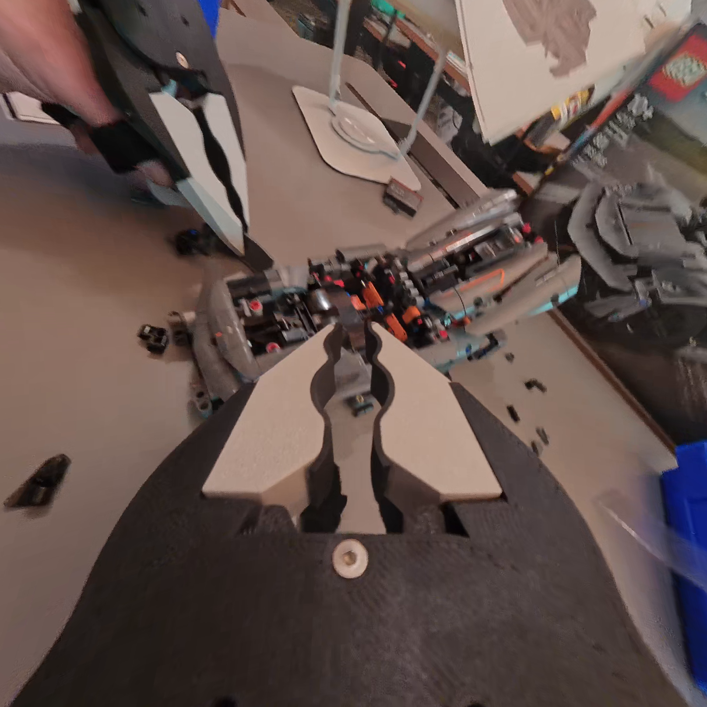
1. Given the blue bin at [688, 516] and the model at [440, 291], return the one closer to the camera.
The model.
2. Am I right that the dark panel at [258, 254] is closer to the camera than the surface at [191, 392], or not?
No.
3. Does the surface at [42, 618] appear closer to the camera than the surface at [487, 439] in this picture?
No.
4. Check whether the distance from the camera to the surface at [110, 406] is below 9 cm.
No.
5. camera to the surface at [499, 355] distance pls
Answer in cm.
Approximately 32.6 cm.
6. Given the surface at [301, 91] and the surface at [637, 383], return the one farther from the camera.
The surface at [301, 91].
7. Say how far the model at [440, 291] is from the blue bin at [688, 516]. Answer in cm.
Approximately 30.6 cm.
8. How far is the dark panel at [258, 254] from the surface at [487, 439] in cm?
Approximately 22.1 cm.
